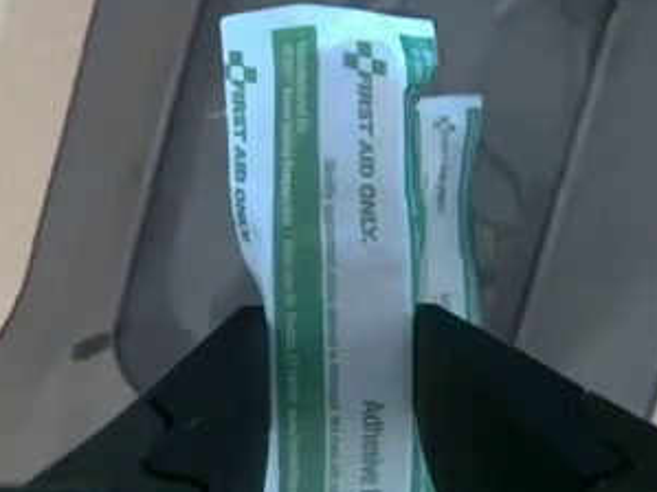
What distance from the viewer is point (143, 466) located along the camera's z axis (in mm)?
61

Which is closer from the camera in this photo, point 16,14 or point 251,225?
point 251,225

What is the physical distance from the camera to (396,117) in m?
0.100

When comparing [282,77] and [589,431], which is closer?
[589,431]

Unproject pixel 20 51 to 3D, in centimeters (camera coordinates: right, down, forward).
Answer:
(-10.2, -6.4, 22.4)

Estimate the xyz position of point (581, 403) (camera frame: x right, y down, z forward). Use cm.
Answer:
(2.5, 1.6, 7.5)

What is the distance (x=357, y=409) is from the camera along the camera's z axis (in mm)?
109

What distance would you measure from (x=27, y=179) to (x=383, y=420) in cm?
16.6

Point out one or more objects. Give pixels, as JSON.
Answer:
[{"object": "narrower strip", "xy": [451, 187]}]

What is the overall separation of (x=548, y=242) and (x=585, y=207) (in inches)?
0.57

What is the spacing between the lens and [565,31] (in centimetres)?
20.8

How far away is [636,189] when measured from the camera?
210 mm

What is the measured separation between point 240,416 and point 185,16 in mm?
171

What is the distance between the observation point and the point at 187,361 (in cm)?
8.5

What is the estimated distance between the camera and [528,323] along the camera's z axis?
0.215 metres

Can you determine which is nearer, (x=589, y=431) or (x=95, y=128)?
(x=589, y=431)

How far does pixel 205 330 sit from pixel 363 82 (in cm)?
14.3

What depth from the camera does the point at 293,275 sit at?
0.343 feet
